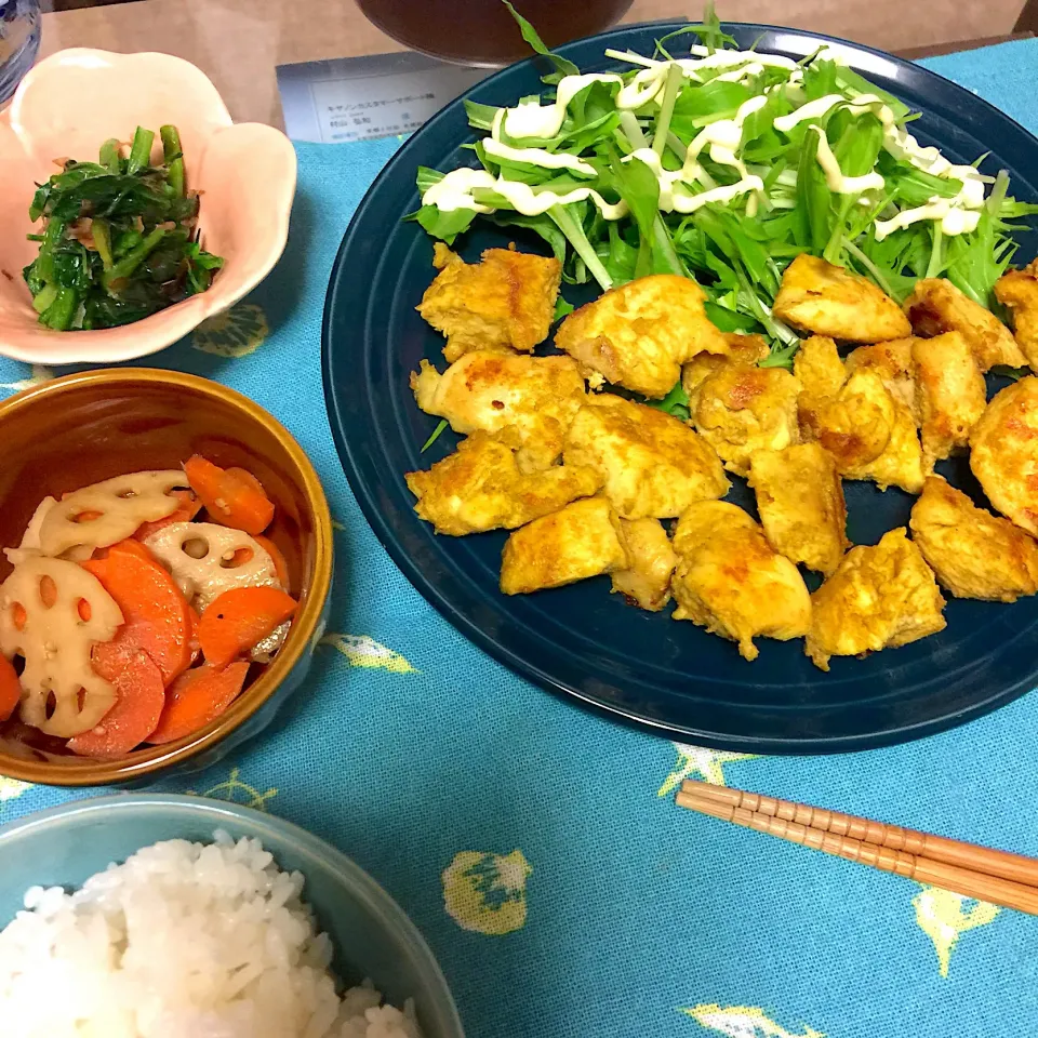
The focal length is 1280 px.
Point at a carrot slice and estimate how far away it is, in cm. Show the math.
Position in the image: (146, 606)
Opposite edges: (114, 544), (182, 670)
Size in pixels = sqrt((182 - 114)^2 + (670 - 544)^2) = 143 px
Real size ≈ 4.1 cm
Depth = focal length * real size / size in pixels = 1280 * 4.1 / 143 = 36.7 cm
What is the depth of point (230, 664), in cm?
37.2
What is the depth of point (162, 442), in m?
0.394
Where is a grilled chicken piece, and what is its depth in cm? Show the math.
Position in the image: (493, 488)
Opposite edges: (411, 492), (601, 481)
Size in pixels = sqrt((601 - 411)^2 + (492 - 481)^2) = 190 px
Real size ≈ 6.0 cm
Depth = focal length * real size / size in pixels = 1280 * 6.0 / 190 = 40.4 cm
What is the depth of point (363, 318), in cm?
42.9
